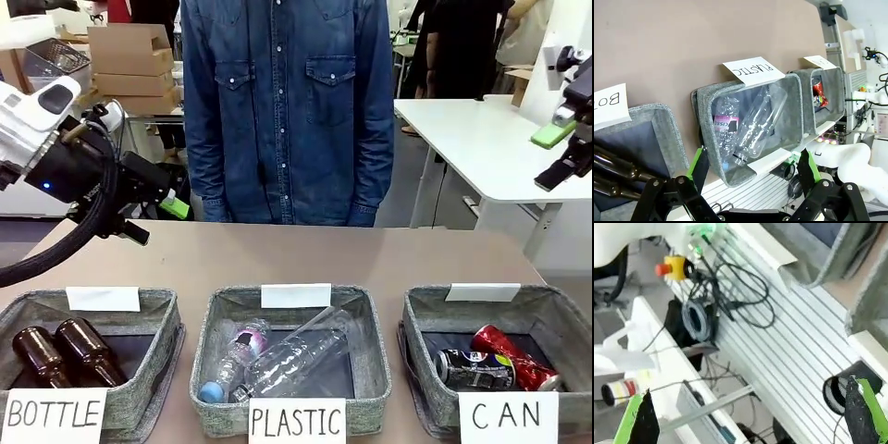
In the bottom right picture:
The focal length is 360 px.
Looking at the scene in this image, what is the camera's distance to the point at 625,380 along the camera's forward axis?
1330 millimetres

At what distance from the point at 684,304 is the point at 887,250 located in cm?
78.6

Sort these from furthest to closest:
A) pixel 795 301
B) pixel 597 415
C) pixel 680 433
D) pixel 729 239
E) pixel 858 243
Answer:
pixel 597 415 > pixel 680 433 > pixel 729 239 > pixel 795 301 > pixel 858 243

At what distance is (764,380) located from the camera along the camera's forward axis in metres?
0.964

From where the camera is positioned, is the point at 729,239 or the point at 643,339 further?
the point at 643,339

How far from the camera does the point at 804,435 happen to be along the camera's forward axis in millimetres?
904

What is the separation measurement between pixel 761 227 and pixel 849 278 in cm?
16.3

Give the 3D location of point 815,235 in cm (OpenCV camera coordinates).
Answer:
(11.7, -15.4, 54.3)

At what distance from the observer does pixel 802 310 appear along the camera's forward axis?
2.637 feet

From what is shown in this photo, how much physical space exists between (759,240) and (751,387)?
0.563m

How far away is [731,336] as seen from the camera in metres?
1.024

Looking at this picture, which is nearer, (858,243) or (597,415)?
(858,243)

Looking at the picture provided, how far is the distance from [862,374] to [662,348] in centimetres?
67.3

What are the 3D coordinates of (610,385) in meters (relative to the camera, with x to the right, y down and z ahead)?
(-0.490, 0.201, 1.291)

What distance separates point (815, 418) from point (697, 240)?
56.0cm

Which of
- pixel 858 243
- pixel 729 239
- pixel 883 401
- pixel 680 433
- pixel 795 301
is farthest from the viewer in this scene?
pixel 680 433

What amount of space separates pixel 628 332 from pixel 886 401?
3.084 feet

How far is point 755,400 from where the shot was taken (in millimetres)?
1012

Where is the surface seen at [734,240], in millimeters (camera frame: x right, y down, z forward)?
(-16, -237, 893)

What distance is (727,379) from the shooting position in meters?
1.097

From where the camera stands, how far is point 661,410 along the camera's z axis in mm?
1247

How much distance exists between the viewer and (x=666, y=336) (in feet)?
3.592

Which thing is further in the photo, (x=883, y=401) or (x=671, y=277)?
(x=671, y=277)
